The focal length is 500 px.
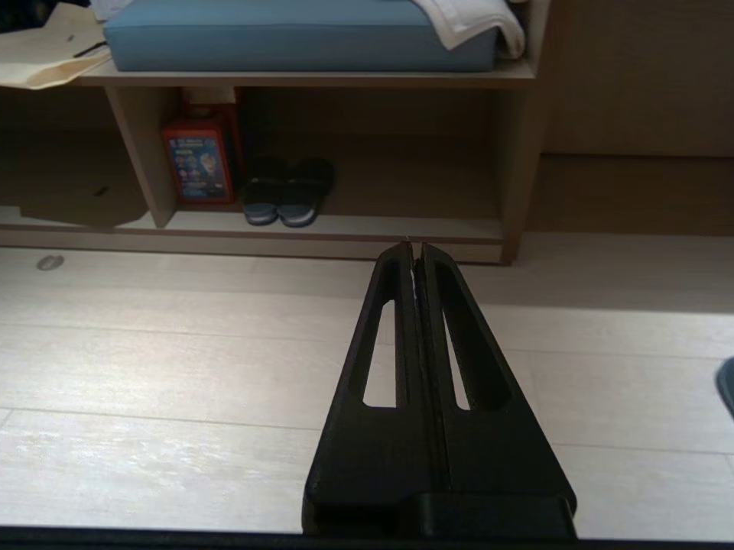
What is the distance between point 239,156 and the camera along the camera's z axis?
124.9 centimetres

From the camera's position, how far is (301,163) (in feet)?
4.292

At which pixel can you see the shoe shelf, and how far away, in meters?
(338, 224), 1.154 meters

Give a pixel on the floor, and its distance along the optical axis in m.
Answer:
[109, 367], 0.947 m

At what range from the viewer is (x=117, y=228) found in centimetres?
117.0

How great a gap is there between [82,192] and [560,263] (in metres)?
1.203

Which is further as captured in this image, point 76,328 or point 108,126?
point 108,126

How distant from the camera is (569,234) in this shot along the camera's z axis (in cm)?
121.1

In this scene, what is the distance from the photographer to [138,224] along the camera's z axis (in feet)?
3.853

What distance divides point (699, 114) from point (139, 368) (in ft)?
5.138

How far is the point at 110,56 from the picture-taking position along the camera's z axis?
97.6 centimetres

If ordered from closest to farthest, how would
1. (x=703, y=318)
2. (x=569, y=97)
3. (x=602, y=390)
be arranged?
(x=602, y=390) < (x=703, y=318) < (x=569, y=97)

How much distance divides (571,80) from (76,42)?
121.8 centimetres

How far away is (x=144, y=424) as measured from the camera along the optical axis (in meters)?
0.854

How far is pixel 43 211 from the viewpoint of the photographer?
4.022ft

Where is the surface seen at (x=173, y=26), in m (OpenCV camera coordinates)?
(-0.344, -0.443, 0.885)

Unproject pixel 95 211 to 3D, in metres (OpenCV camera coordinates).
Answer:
(-0.665, -0.157, 1.221)

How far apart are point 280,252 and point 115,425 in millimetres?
502

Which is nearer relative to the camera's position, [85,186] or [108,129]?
[85,186]
